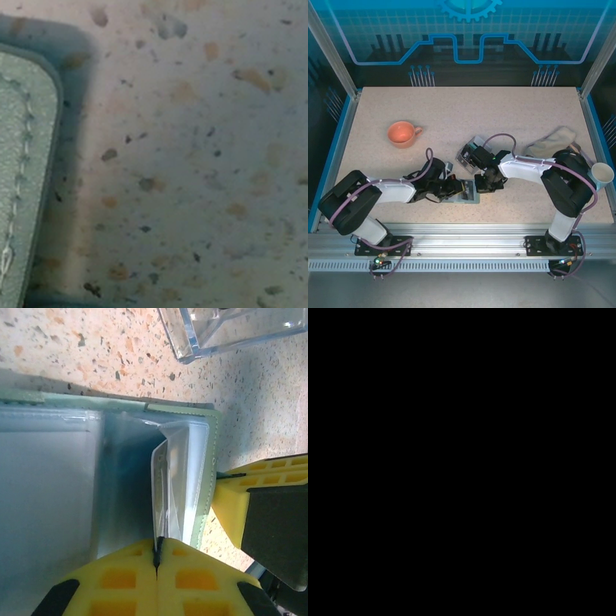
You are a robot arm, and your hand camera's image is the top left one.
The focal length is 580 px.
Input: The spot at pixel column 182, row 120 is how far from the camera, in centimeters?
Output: That's 7.6 cm.
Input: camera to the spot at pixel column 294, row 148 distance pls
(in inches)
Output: About 3.0 in.
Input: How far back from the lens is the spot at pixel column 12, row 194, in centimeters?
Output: 7.8 cm or so.
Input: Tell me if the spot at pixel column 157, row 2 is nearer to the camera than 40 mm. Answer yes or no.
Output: no
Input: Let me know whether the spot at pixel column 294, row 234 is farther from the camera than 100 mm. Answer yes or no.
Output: no
